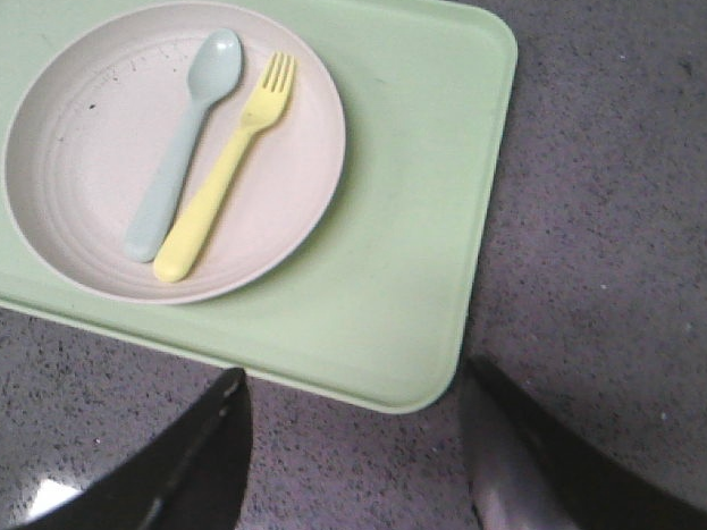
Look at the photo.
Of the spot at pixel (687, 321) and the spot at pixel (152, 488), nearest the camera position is the spot at pixel (152, 488).
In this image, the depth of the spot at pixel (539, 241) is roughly 33 centimeters.
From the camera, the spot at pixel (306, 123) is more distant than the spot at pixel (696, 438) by 5 centimeters.
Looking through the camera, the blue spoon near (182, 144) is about 34 centimeters away.
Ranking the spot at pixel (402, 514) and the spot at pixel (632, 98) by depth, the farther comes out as the spot at pixel (632, 98).
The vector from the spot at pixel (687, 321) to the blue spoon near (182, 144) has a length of 31 centimeters.
